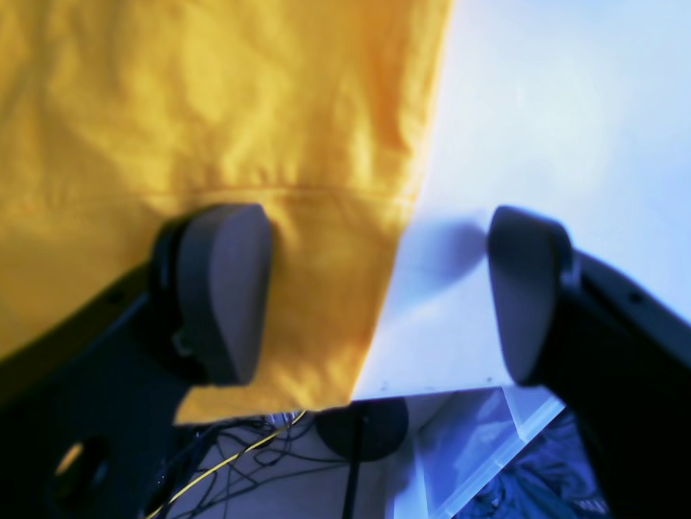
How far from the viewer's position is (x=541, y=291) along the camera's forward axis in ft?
0.245

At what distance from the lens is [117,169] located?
12.1 cm

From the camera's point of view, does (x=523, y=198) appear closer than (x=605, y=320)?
No

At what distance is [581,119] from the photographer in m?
0.113

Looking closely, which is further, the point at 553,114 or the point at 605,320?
the point at 553,114

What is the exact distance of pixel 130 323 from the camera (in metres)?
0.072

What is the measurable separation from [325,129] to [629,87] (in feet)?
0.271

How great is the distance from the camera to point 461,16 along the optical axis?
0.364 feet

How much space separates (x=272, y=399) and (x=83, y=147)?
89 mm

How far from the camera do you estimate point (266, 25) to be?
115mm

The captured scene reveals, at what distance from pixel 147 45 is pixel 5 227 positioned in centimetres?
6.5

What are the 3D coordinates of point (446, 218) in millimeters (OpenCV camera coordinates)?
(29, -12, 122)

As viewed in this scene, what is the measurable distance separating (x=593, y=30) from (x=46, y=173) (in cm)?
15.3

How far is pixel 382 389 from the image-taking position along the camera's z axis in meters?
0.135

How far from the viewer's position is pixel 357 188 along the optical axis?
0.116 m

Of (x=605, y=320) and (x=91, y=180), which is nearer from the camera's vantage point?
(x=605, y=320)

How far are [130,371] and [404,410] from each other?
3.070ft

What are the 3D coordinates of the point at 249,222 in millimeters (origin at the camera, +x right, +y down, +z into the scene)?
(-20, -8, 94)

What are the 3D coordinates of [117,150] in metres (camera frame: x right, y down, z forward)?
(-0.061, -0.030, 0.120)

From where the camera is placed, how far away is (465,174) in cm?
11.9

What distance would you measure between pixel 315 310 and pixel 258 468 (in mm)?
970
